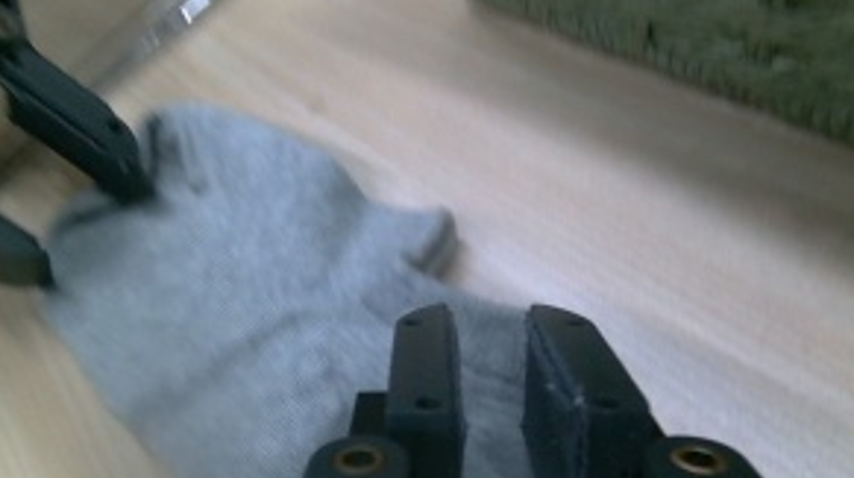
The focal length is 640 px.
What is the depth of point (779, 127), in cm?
13.0
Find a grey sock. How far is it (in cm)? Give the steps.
Location: (242, 282)
Edge pixels: (174, 474), (429, 277)
Apparent size = √((429 - 174)² + (474 - 277)²) = 322 px
Actual size ≈ 7.0 cm
Distance from the camera = focal length × actual size / apparent size = 640 × 7.0 / 322 = 13.9 cm
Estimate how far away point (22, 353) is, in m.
0.170
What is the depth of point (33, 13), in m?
0.257
